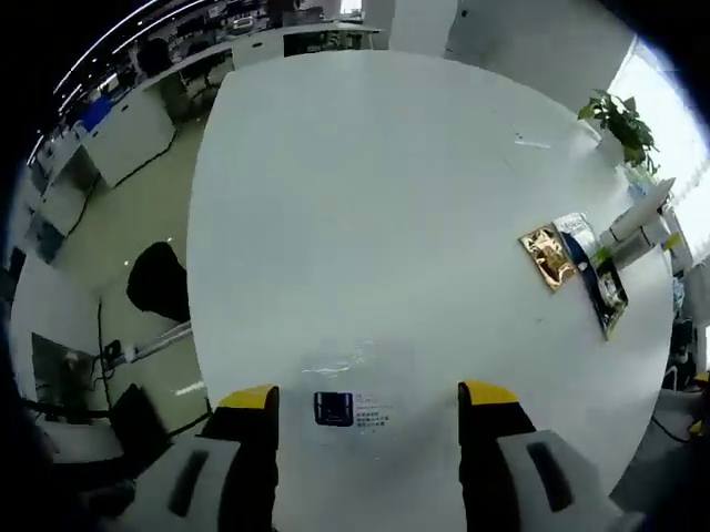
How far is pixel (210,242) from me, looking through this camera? approximately 6.2 inches
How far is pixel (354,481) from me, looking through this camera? approximately 4.1 inches
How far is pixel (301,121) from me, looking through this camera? approximately 9.1 inches
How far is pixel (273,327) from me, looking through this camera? approximately 5.5 inches
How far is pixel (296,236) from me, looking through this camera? approximately 6.5 inches
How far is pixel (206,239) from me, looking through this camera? approximately 6.3 inches
